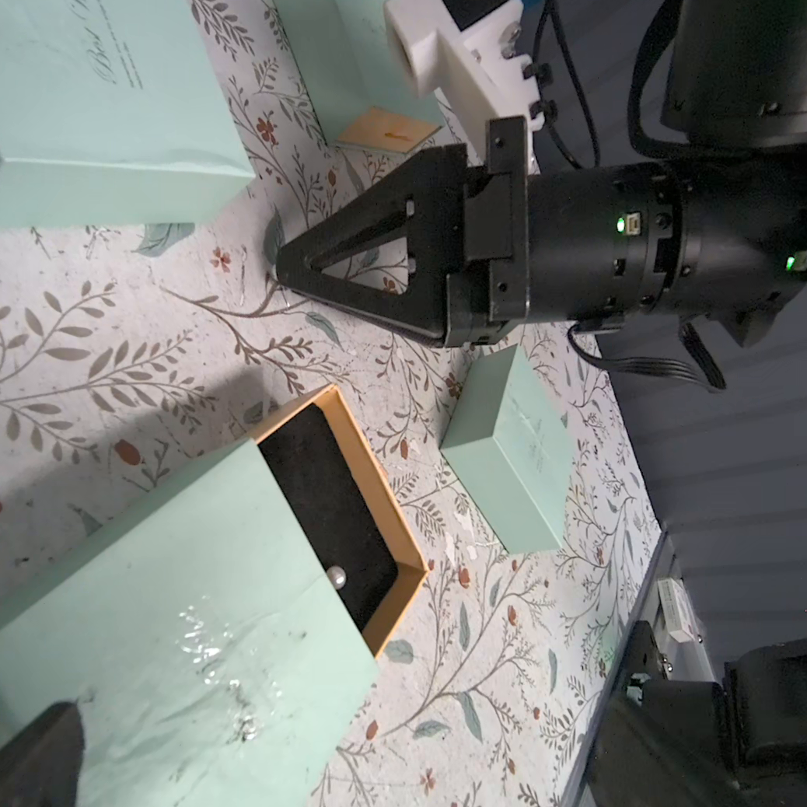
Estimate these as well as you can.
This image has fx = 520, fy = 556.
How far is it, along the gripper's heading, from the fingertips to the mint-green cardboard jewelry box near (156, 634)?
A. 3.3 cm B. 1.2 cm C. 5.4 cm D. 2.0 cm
A.
